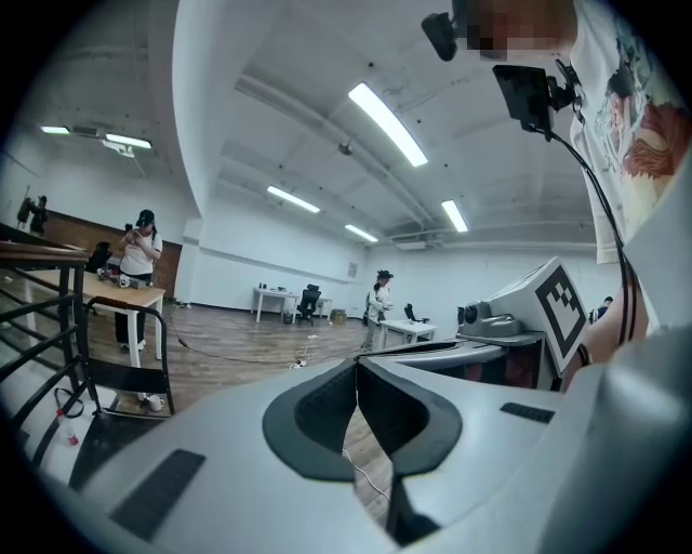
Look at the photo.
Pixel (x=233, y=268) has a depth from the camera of 12.6 ft.
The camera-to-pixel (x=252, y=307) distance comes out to 14.0 ft.
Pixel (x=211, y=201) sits 10.6 ft from the camera.
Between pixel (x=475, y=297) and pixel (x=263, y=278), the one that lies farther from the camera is pixel (x=263, y=278).
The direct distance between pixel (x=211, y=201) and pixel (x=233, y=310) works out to 9.6 ft.
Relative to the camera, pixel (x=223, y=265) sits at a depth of 12.1 ft.
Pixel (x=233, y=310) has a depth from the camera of 12.8 ft.
